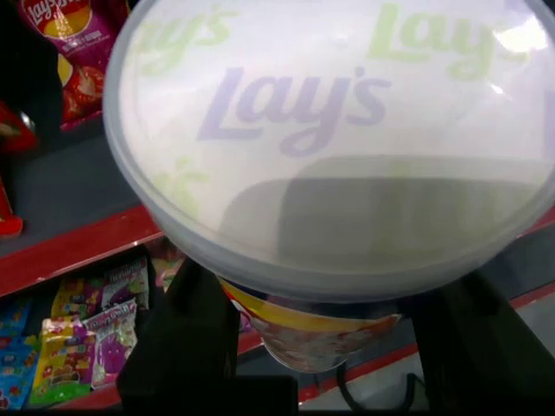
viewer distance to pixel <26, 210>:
41.9 cm
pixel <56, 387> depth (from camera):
71.0 cm
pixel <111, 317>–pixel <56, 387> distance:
15.4 cm
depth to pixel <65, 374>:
72.0 cm
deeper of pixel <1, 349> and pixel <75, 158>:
Pixel <1, 349>
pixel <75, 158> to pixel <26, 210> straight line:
8.2 cm
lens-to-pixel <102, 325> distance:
74.0 cm
